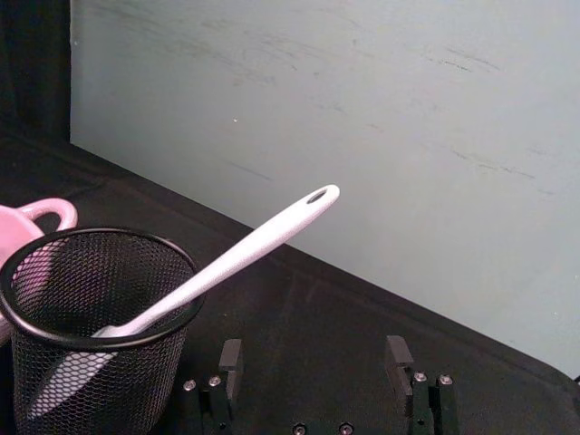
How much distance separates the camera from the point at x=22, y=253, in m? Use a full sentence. The point at x=22, y=253 lies at roughly 0.173m from the camera.
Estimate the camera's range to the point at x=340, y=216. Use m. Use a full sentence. From the look of it, the point at x=340, y=216 is 0.747m from the camera.
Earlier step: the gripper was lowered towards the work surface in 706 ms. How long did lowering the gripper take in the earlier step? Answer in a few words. 706 ms
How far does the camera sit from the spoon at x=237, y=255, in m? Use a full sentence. The camera sees the spoon at x=237, y=255 at a depth of 0.172m.
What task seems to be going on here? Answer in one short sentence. The gripper seems to be putting a white utensil into a mesh holder or taking it out.
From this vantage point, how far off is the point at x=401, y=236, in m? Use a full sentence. The point at x=401, y=236 sits 0.722m from the camera.
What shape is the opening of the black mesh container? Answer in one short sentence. The opening of the mesh container is round.
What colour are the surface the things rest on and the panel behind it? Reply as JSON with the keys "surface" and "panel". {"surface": "black", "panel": "grey"}
